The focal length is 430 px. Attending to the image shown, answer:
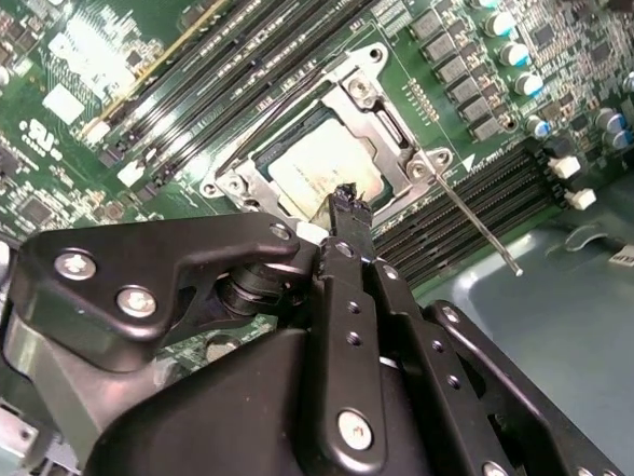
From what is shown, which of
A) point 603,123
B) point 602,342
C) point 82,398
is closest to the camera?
point 82,398

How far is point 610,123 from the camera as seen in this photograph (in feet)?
0.60

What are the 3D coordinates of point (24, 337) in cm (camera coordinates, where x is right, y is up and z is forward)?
(-4.7, -1.6, 6.7)

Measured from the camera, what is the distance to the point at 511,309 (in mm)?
202

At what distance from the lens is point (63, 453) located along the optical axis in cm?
23.2

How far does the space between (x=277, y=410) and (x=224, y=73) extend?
0.15m

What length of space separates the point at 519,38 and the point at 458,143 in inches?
1.85

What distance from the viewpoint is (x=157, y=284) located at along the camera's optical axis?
7.4 centimetres

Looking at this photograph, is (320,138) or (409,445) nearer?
(409,445)

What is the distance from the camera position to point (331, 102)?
177mm

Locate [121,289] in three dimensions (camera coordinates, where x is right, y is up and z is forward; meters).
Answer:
(-0.032, -0.009, 0.069)

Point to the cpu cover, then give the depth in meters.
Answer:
(278, 133), 0.186 meters

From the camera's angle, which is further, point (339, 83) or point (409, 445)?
point (339, 83)

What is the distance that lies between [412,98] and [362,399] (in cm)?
14.8

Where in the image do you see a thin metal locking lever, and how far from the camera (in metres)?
(474,219), 0.205 metres

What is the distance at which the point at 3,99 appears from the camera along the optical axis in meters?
0.18

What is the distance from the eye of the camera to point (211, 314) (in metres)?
0.11

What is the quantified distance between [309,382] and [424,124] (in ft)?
0.49

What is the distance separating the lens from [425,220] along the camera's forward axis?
8.26 inches
